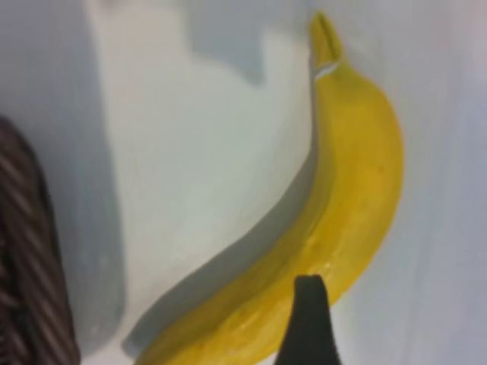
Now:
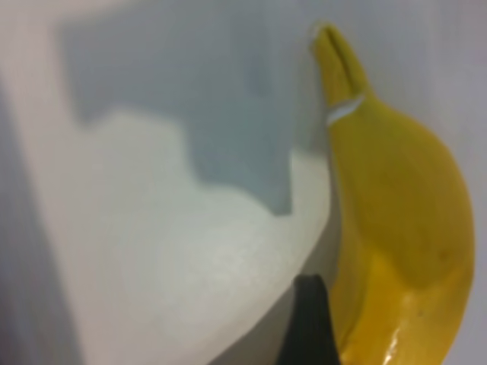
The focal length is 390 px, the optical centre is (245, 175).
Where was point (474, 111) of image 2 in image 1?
[406, 95]
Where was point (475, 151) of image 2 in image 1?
[405, 120]
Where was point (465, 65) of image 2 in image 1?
[402, 65]
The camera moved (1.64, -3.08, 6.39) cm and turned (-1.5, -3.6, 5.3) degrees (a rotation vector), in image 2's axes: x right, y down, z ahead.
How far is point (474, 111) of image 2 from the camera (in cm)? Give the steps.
In image 1: (406, 95)
Lens distortion: small
With the camera's turn undone = (406, 95) rotated by (1.5, 3.6, -5.3) degrees = (428, 66)
Parallax in x = 428 - 474 = -46 px
Pixels from centre = 428 - 245 = 183 px
Depth = (focal length * move right - pixels from centre * move ahead) / parallax = (390 * 1.64 - 183 * 6.39) / (-46) = (639.6 - 1169.37) / (-46) = -529.77 / (-46) = 11.5 cm
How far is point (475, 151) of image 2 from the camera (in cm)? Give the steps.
In image 1: (405, 120)
Lens distortion: small
With the camera's turn undone = (405, 120) rotated by (1.5, 3.6, -5.3) degrees = (429, 92)
Parallax in y = 92 - 151 = -59 px
Pixels from centre = 92 - 175 = -83 px
Depth = (focal length * move down - pixels from centre * move ahead) / parallax = (390 * (-3.08) - (-83) * 6.39) / (-59) = (-1201.2 - (-530.37)) / (-59) = -670.83 / (-59) = 11.4 cm
